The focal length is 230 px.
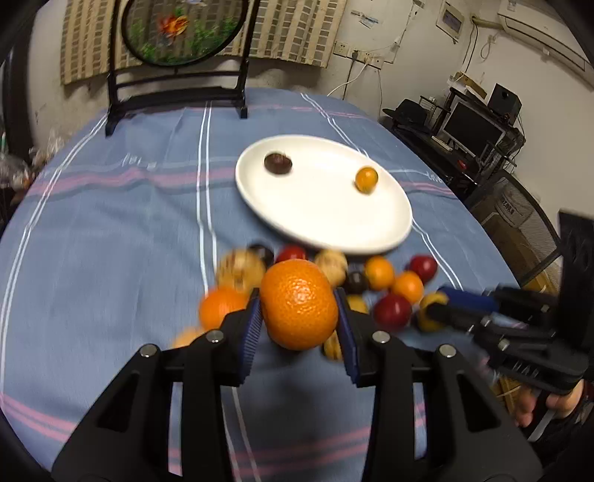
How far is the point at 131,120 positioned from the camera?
0.395m

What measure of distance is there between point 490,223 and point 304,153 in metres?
1.165

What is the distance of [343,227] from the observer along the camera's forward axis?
0.949 feet

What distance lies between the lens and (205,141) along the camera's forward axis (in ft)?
1.207

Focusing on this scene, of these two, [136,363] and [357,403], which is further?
[357,403]

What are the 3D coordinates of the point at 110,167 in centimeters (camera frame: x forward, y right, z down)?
(27.2, -30.8, -11.3)

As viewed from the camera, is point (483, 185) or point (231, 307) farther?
point (483, 185)

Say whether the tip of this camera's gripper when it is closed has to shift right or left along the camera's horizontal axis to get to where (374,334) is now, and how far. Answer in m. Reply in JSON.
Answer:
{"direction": "right", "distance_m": 0.030}

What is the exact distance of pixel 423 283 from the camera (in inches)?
9.33

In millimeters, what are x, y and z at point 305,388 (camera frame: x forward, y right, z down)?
(156, 7, 125)

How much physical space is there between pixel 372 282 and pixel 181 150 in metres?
0.355

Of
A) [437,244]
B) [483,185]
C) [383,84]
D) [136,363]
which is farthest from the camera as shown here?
[383,84]

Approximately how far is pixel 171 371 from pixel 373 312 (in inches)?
7.17

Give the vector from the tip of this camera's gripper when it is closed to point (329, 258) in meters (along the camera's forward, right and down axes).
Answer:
(0.082, 0.031, -0.013)

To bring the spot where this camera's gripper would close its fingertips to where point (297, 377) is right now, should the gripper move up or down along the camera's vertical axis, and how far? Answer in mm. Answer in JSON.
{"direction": "down", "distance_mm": 82}

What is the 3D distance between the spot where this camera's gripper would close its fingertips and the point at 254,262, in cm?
6.9

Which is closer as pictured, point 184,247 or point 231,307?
point 231,307

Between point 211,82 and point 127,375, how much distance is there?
1.268m

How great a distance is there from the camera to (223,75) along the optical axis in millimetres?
441

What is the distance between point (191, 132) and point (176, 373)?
1.446ft

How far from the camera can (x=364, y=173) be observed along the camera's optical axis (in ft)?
1.099

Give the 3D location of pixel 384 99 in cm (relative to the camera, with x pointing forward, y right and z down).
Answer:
(122.9, 57.7, -89.4)

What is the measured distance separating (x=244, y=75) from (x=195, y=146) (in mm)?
265

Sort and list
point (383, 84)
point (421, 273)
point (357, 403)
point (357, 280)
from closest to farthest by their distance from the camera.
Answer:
point (357, 403), point (357, 280), point (421, 273), point (383, 84)

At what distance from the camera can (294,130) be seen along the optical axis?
46.5cm

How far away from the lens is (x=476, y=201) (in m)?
0.741

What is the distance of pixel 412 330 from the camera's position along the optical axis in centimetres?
20.9
